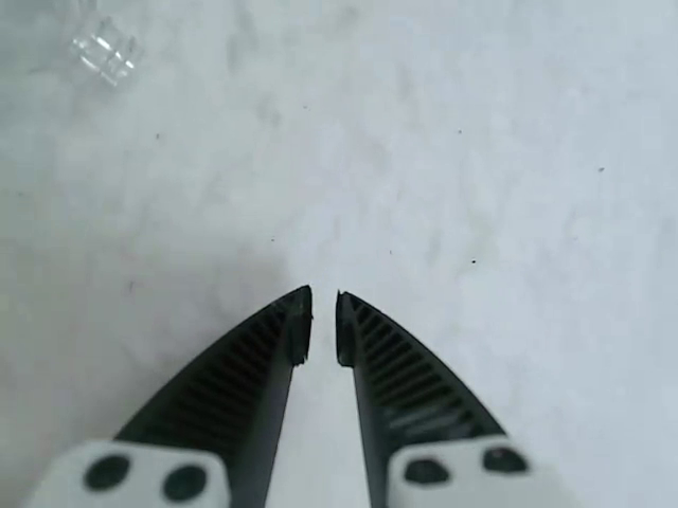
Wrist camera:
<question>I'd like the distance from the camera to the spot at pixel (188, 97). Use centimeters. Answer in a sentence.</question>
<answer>The estimated depth of the spot at pixel (188, 97) from the camera is 18 centimeters.</answer>
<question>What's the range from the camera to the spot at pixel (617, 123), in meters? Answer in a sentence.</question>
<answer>The spot at pixel (617, 123) sits 0.22 meters from the camera.</answer>
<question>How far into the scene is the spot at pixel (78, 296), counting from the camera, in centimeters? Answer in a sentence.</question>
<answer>The range from the camera to the spot at pixel (78, 296) is 16 centimeters.</answer>
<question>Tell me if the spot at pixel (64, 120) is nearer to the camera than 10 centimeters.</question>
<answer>No.</answer>
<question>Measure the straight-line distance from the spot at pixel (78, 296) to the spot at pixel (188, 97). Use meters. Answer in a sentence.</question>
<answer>The 3D distance between the spot at pixel (78, 296) and the spot at pixel (188, 97) comes to 0.08 meters.</answer>
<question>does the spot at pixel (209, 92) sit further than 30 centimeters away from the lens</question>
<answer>No.</answer>
